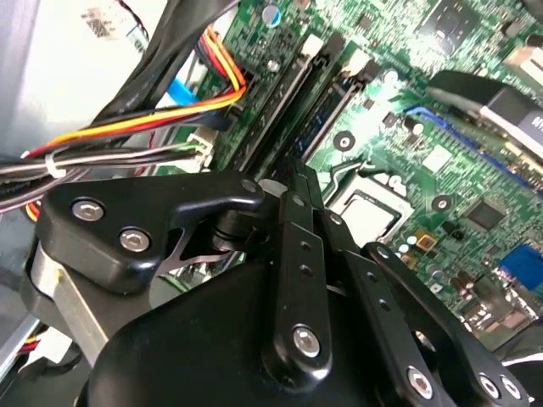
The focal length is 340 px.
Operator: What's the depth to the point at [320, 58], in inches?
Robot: 5.8 in.
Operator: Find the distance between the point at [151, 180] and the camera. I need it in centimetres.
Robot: 9.6 cm.
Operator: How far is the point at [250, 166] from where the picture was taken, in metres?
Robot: 0.184 m.
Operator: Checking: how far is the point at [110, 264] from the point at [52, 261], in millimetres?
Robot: 16 mm.
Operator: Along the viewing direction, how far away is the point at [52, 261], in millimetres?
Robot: 73 mm.
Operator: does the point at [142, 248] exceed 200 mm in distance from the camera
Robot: Nope.
